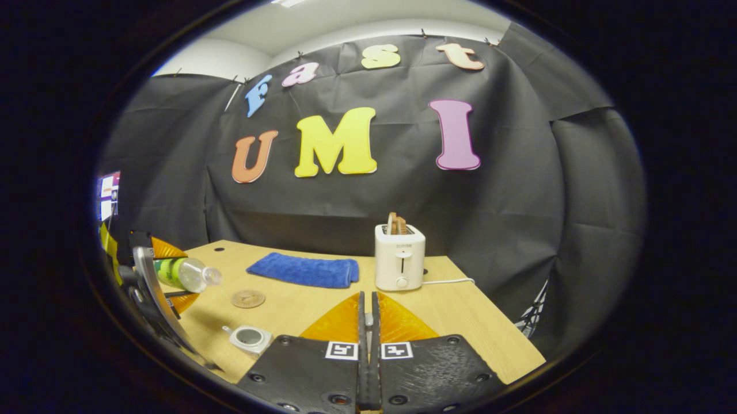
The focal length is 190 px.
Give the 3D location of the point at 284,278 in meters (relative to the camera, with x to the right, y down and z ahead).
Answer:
(-0.250, 0.224, 0.473)

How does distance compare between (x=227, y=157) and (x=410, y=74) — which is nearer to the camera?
(x=410, y=74)

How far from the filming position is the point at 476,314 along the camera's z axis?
0.919 ft

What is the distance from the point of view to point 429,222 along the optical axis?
0.624 m

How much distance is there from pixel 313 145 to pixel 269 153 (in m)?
0.247

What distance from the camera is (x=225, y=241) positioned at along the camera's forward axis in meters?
0.793

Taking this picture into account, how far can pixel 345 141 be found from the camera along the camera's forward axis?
0.662 m

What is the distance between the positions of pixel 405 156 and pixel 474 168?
240mm

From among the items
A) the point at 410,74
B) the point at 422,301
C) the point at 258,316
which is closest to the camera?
the point at 258,316

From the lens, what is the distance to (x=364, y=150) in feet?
2.114

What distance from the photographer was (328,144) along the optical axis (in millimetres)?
680

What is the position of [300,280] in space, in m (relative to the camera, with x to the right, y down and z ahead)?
(-0.198, 0.225, 0.471)

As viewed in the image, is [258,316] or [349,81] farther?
[349,81]

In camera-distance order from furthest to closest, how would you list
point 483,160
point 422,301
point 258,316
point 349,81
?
point 349,81 → point 483,160 → point 422,301 → point 258,316

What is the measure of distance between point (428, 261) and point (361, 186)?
1.272ft

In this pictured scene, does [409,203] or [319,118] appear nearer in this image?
[409,203]

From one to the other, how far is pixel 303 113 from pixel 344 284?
0.819 metres

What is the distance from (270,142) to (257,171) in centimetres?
16.7

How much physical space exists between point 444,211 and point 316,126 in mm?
642

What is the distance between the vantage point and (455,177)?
21.95 inches

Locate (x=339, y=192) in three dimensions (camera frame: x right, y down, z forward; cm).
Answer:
(-11.2, -7.7, 67.5)

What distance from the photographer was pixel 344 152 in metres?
0.667

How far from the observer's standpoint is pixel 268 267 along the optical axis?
0.519 meters
